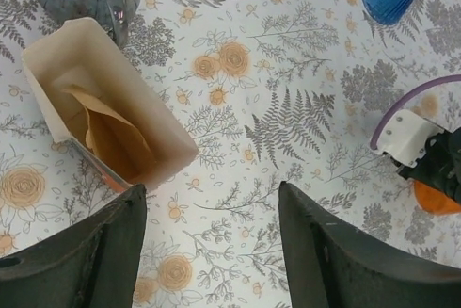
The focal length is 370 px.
**Question:** Distance the end effector must still advance to come level with the open carton at pixel column 42, row 98?
**Answer:** Roughly 11.5 cm.

**Question:** Distance the end effector must still advance to come level with the coffee filters at pixel column 112, row 135?
**Answer:** Roughly 16.2 cm.

**Question:** Left or right: which way must the jaws travel to line up with the coffee filters at pixel column 112, row 135?
**Answer:** Left.

**Question:** Compared with the jaws, is the open carton at pixel column 42, row 98 on the left or the right?
**Answer:** Left.

